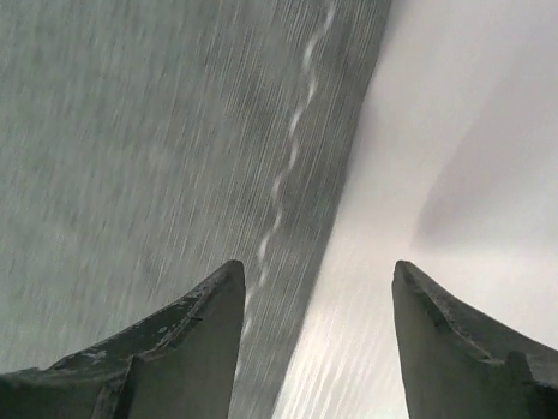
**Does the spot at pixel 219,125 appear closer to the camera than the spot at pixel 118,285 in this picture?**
yes

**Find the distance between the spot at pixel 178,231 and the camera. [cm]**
17.9 cm

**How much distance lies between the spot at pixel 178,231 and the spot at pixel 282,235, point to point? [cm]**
4.0 cm

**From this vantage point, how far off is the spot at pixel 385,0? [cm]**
13.8 cm

